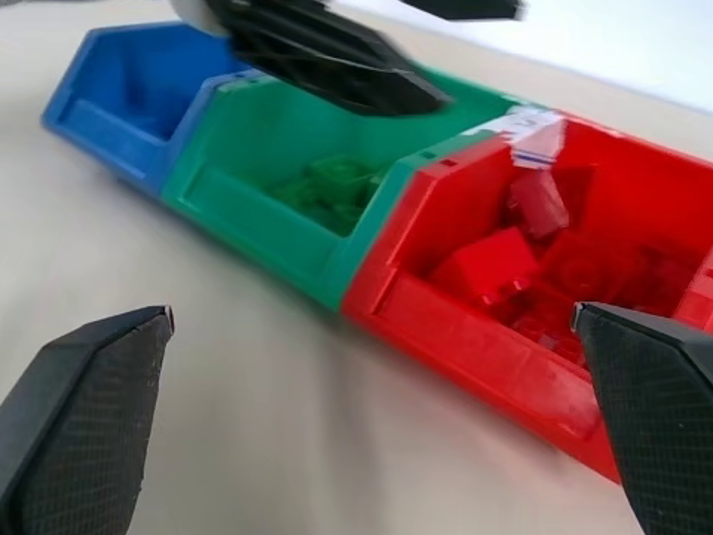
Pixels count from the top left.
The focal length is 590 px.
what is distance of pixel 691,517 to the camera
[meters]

Close to 0.070 m.

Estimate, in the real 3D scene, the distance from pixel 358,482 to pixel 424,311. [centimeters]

Somewhere around 7.0 cm.

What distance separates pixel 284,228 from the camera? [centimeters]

About 26.1 cm from the camera.

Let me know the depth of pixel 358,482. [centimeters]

Roughly 20.3 cm from the viewpoint.

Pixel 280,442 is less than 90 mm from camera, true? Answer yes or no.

no

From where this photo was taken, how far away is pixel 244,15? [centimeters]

Roughly 21.1 cm from the viewpoint.

